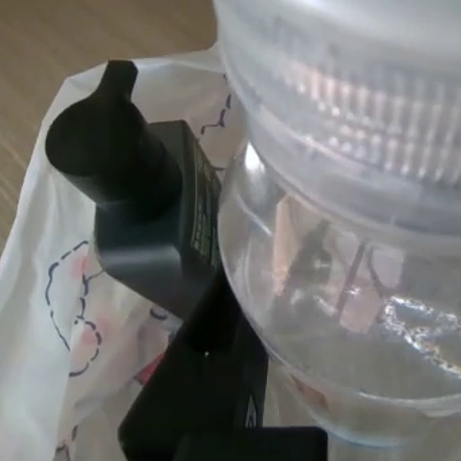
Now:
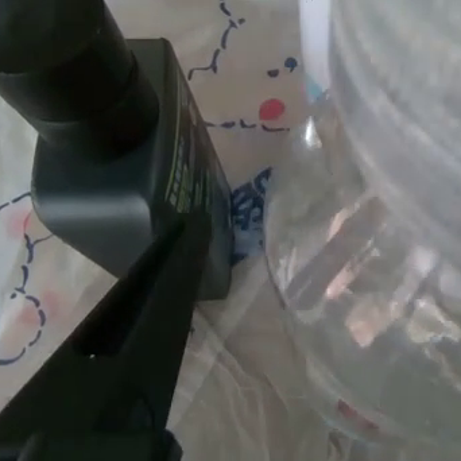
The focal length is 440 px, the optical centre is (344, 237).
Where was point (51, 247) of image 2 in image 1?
[101, 282]
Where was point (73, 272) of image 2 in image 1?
[119, 301]
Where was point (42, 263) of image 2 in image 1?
[95, 295]
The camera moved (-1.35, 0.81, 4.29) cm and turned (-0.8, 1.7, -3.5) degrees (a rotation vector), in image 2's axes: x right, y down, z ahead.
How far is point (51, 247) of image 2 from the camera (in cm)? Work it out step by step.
In image 1: (101, 282)
Lens distortion: small
Without the rotation = (101, 282) rotated by (0.8, -1.7, 3.5) degrees = (82, 261)
Shift in x = 82 - 51 = 31 px
Pixels from centre = 82 - 344 = -262 px
Depth = (focal length × move right - pixels from centre × move ahead) / shift = (440 × (-1.35) - (-262) × 4.29) / 31 = (-594 - (-1123.98)) / 31 = 529.98 / 31 = 17.1 cm
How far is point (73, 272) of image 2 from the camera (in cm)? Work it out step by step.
In image 1: (119, 301)
Lens distortion: small
Without the rotation = (119, 301) rotated by (0.8, -1.7, 3.5) degrees = (99, 281)
Shift in x = 99 - 73 = 26 px
Pixels from centre = 99 - 344 = -245 px
Depth = (focal length × move right - pixels from centre × move ahead) / shift = (440 × (-1.35) - (-245) × 4.29) / 26 = (-594 - (-1051.05)) / 26 = 457.05 / 26 = 17.6 cm
